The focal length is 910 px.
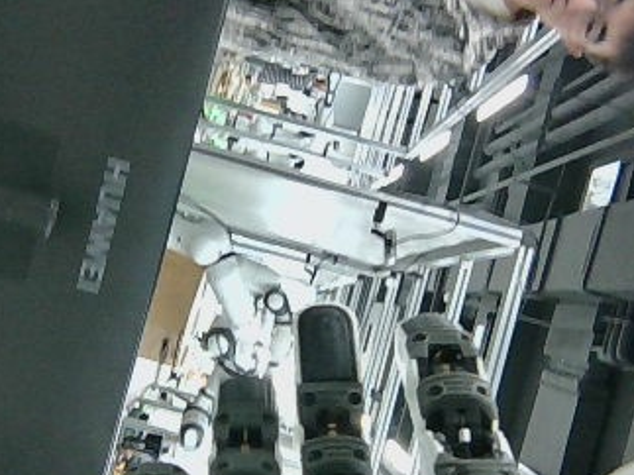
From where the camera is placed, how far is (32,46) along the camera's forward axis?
28.33 inches

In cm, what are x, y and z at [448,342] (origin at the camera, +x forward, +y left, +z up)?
(21.6, -3.1, -2.5)

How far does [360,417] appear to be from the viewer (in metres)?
0.239

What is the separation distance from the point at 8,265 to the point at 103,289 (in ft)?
0.260

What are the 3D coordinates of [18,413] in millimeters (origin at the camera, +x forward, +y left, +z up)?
(719, 241, -142)

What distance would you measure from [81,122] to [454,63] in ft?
3.353

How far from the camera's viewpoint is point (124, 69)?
0.716 metres

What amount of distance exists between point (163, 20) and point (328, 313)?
51.1 centimetres

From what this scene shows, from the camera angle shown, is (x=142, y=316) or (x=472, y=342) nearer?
(x=472, y=342)

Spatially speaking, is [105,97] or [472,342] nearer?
[472,342]

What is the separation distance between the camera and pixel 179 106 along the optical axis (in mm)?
715

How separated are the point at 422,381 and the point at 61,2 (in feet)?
1.981

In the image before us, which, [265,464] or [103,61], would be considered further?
[103,61]

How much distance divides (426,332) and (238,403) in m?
0.053

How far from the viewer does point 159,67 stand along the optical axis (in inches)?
28.16

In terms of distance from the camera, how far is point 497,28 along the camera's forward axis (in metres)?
1.571

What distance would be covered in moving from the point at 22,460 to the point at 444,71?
112.9 centimetres

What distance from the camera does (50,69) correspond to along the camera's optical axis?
718 mm

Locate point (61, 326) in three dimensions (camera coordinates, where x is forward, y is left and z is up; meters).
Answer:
(0.718, 0.204, -0.071)

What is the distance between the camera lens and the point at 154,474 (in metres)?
0.189

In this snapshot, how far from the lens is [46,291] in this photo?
0.718 meters
